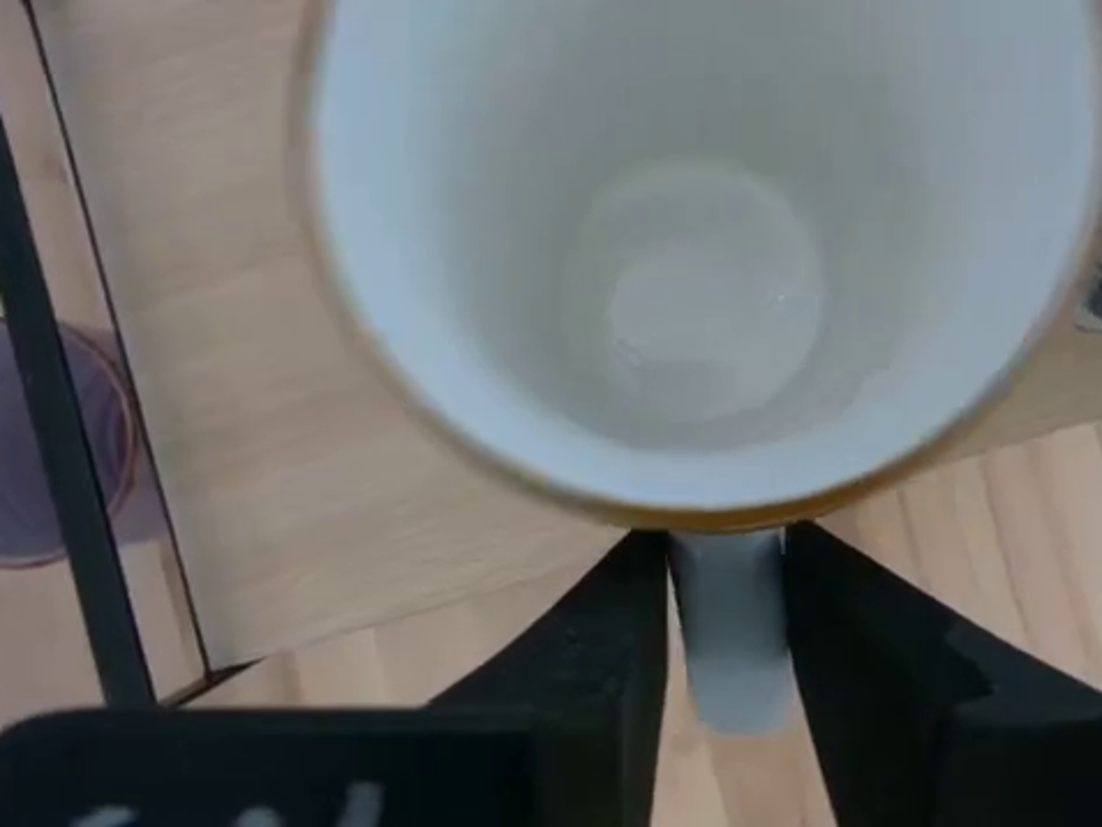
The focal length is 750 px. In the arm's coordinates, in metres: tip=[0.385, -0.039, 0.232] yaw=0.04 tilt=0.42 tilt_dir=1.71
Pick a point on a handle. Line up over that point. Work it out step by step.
Handle: pixel (726, 564)
Where the gripper would land: (735, 544)
Error right in the picture ≈ -0.002 m
Error up in the picture ≈ -0.001 m
Picture right, in the arm's axes = (cos(yaw), sin(yaw)) = (cos(0.04), sin(0.04)) = (0.999, 0.040)
Picture up, in the arm's axes = (-sin(yaw), cos(yaw)) = (-0.040, 0.999)
Move = error right × picture right + error up × picture up = -0.002 × (0.999, 0.040) + (-0.001) × (-0.040, 0.999) = (-0.002, -0.001) m
Goal = tip + move = (0.385, -0.039) + (-0.002, -0.001) = (0.383, -0.040) m
Distance to move = √((-0.002)² + (-0.001)²) = 0.002 m
Already lined up (within 0.02 m)? 0.002 < 0.02, so yes
